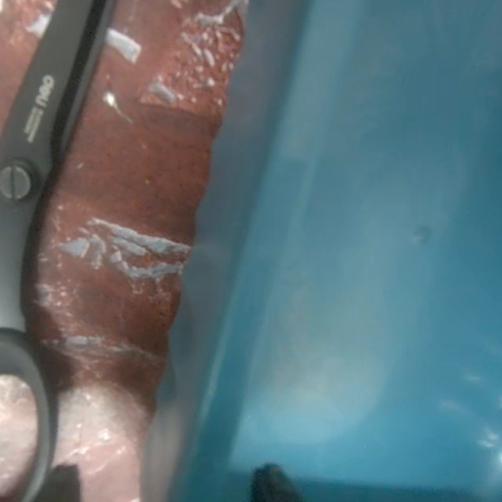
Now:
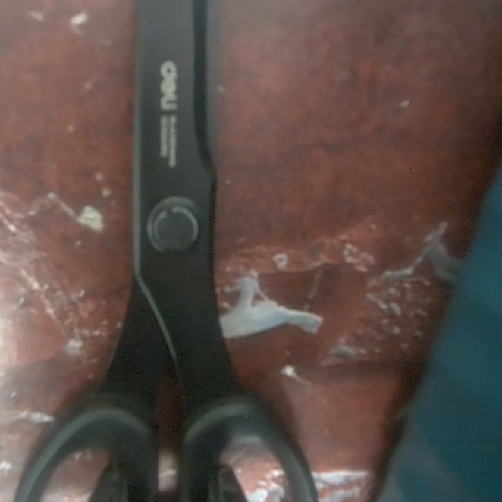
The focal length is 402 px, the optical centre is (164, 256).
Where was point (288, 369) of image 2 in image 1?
[109, 97]
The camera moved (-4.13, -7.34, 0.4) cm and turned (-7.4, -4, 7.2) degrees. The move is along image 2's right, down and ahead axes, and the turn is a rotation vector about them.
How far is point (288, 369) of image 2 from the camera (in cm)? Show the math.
In image 1: (109, 97)
Lens distortion: small, but non-square pixels can throw off triangulation
Depth by eye ≈ 9.3 cm
